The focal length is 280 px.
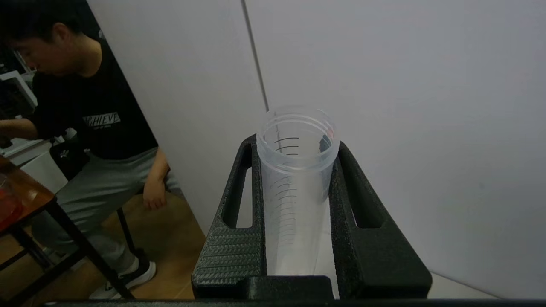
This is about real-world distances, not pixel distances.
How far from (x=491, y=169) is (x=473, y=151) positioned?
27 millimetres

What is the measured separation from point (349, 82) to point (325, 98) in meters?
0.041

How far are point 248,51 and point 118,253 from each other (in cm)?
107.3

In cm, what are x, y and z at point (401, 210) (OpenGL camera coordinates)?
(19.0, -8.6, -39.7)

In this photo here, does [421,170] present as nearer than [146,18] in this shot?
Yes

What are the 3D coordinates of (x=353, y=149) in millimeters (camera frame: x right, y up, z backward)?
(117, 3, -386)

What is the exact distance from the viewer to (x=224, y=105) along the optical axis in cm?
50.5

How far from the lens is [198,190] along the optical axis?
0.810 meters

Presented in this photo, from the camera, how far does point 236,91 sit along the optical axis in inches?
18.30

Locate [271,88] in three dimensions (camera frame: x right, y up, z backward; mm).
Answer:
(1, 95, -413)

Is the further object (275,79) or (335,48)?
(275,79)

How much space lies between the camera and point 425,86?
0.932 feet

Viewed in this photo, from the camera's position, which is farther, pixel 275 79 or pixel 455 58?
pixel 275 79

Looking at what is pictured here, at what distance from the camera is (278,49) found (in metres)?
0.367

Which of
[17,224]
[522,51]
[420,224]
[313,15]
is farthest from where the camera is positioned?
[17,224]

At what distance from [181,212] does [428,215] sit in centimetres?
153.5

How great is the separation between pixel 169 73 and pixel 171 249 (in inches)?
46.32

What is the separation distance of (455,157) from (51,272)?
121.5 cm

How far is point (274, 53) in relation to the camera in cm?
37.4

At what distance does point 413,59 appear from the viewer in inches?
10.89

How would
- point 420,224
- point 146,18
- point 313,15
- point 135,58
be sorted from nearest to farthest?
point 313,15
point 420,224
point 146,18
point 135,58

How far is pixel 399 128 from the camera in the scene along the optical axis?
0.328 metres

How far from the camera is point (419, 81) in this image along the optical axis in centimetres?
28.5
